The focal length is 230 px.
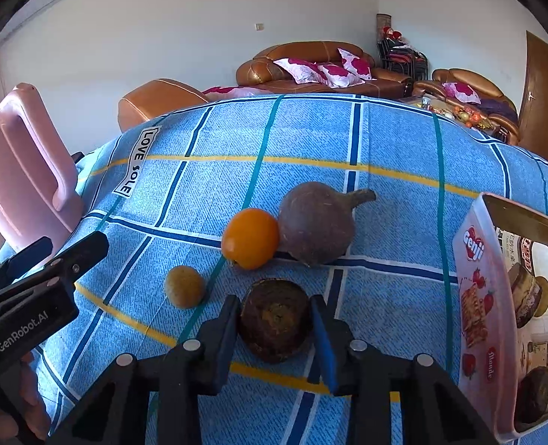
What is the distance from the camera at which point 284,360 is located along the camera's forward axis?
0.323 feet

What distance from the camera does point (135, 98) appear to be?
81.9 cm

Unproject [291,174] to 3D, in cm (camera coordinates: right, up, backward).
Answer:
(1.4, 3.8, -18.1)

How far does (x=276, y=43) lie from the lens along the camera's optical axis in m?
1.975

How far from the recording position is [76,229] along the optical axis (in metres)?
0.218

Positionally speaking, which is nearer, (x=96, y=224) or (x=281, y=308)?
(x=281, y=308)

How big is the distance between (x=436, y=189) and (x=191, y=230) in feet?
0.663

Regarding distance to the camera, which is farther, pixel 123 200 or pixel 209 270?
pixel 123 200

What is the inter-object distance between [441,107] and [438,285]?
1882 millimetres

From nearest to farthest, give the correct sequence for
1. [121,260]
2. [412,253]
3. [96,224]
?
1. [412,253]
2. [121,260]
3. [96,224]

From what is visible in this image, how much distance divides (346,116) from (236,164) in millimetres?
108

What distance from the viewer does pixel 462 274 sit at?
0.363ft

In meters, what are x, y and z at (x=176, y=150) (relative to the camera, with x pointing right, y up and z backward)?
(-0.101, 0.077, -0.218)

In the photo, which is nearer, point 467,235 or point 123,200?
point 467,235

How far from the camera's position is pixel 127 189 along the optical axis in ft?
0.729

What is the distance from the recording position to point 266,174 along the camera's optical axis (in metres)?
0.185

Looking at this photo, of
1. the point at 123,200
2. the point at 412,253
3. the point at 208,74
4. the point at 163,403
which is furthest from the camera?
the point at 208,74

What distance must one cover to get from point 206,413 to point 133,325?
3.08 inches

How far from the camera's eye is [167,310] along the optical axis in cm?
13.2

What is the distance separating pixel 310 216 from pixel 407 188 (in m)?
0.098

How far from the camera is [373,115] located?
17.7 cm

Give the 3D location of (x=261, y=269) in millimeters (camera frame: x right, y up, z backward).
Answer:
(-8, -30, -144)

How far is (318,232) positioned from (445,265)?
3.94 inches
